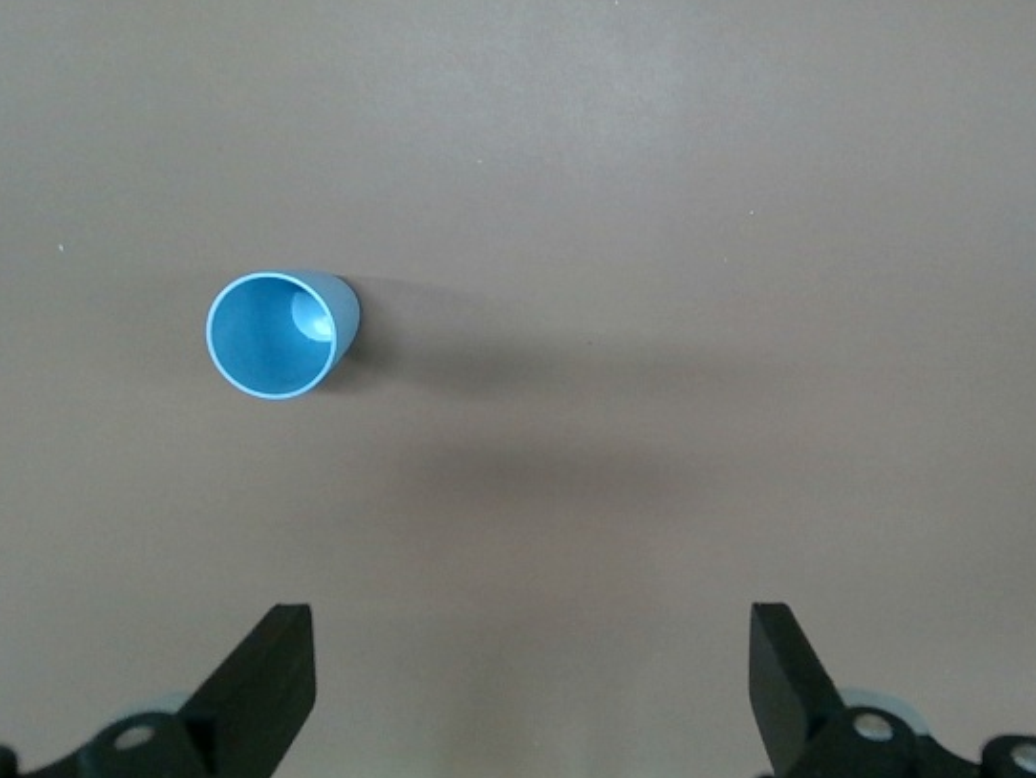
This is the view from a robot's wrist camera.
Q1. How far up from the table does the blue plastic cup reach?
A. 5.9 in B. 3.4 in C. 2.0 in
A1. B

